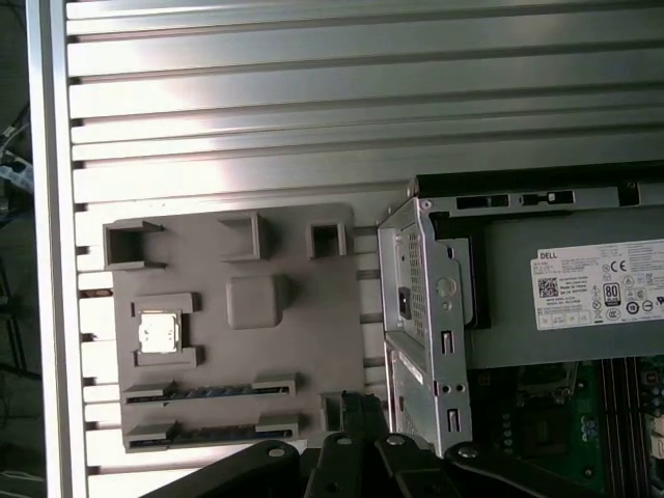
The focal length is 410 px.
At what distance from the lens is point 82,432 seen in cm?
36.8

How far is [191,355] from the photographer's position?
13.93 inches

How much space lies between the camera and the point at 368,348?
0.372m

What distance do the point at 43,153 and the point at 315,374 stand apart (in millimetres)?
324

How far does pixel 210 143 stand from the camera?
0.380 metres

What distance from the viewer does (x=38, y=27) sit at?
15.05 inches

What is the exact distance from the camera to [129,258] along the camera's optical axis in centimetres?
35.5

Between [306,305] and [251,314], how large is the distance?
5.61 inches

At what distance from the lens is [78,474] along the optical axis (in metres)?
0.366

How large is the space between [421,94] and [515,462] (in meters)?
0.349

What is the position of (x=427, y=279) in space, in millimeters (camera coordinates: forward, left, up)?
(201, -47, -12)

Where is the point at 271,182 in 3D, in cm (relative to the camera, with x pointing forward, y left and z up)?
(37.8, 5.6, 6.7)

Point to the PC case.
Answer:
(415, 312)

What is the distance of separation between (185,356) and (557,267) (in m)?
0.295

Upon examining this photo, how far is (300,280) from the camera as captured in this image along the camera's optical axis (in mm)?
368

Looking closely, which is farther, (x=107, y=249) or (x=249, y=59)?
(x=249, y=59)

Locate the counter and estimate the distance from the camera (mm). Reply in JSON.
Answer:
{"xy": [312, 104], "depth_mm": 381}

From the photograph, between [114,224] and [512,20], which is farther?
[512,20]

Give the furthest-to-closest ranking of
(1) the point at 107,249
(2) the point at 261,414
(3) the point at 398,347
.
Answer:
1. (2) the point at 261,414
2. (1) the point at 107,249
3. (3) the point at 398,347
